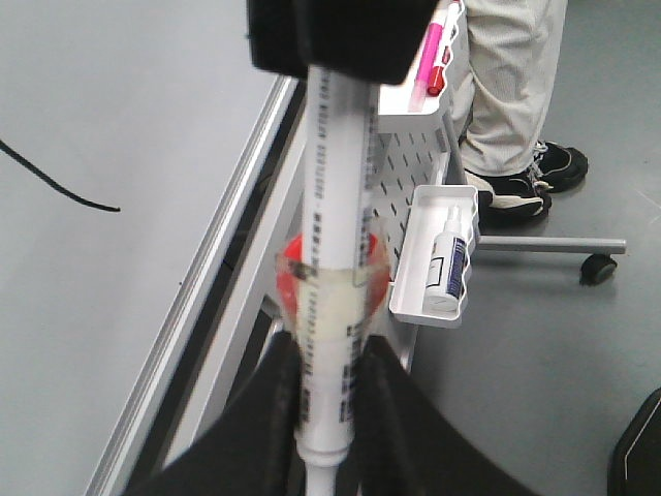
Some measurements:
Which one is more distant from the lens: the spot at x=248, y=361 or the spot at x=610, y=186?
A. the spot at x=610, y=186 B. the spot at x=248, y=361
A

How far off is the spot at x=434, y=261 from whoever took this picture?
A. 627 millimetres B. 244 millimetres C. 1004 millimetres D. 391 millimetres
A

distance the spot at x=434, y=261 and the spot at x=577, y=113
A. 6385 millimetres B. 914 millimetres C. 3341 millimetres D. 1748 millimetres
B

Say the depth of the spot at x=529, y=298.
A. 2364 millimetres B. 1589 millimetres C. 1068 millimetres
C

